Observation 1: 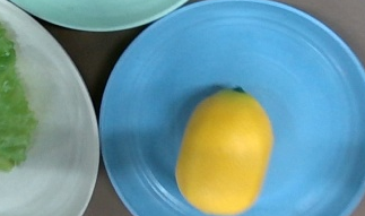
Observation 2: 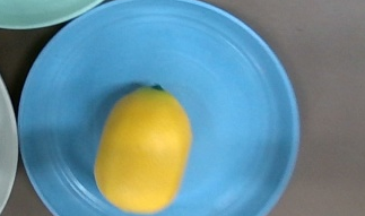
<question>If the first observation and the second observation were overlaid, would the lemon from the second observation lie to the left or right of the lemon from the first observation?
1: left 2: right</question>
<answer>1</answer>
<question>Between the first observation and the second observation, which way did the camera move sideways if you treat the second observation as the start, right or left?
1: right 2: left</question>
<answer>2</answer>
